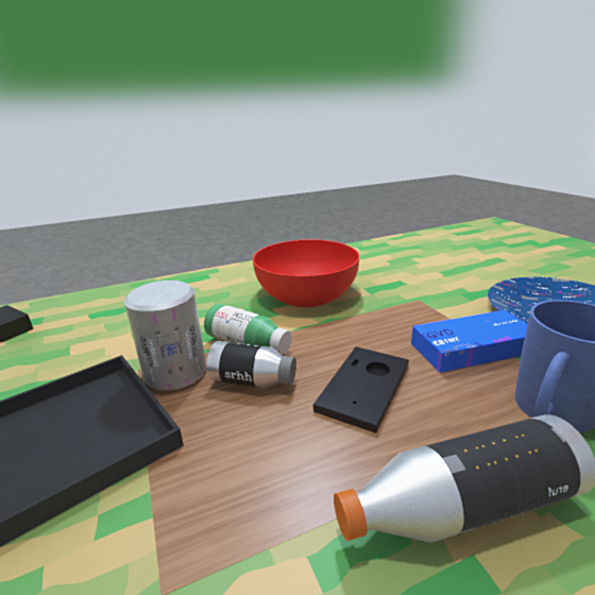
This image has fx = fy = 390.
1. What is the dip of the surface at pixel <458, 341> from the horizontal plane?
0 degrees
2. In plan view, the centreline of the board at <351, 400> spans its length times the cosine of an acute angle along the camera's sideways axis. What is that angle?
61 degrees
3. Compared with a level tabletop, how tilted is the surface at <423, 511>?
60 degrees
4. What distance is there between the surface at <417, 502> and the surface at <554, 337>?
19.9 centimetres
